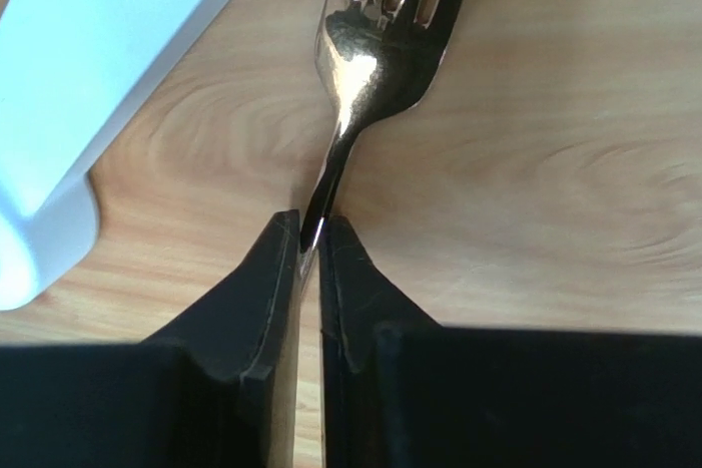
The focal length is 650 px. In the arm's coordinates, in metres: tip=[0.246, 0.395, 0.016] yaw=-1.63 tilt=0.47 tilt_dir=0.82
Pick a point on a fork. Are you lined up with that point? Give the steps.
Fork: pixel (382, 41)
Spot straight below the gripper: (312, 222)
Gap right in the picture ~ 0.017 m
Gap up in the picture ~ 0.050 m
Picture right, in the arm's axes = (cos(yaw), sin(yaw)) = (cos(-1.63), sin(-1.63)) = (-0.059, -0.998)
Picture up, in the arm's axes = (-sin(yaw), cos(yaw)) = (0.998, -0.059)
Move = gap right * picture right + gap up * picture up = 0.017 * (-0.059, -0.998) + 0.050 * (0.998, -0.059) = (0.049, -0.020) m
Goal = tip + move = (0.246, 0.395) + (0.049, -0.020) = (0.295, 0.375) m
Distance to move = sqrt(0.049**2 + (-0.020)**2) = 0.053 m
Lined up (within 0.02 m)? 0.053 >= 0.02, so no
